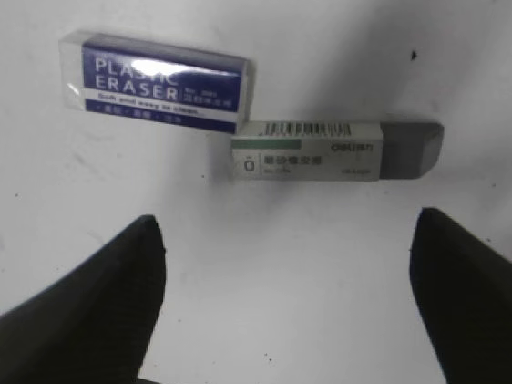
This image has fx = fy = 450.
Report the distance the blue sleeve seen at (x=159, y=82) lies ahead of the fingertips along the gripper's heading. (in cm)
2.4

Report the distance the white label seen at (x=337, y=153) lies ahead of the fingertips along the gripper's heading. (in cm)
2.6

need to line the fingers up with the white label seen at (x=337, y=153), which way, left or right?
right

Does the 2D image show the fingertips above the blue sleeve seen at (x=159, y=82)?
no

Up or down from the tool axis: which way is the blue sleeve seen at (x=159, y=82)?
up

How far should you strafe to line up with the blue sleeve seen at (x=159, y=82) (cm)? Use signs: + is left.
+3.6

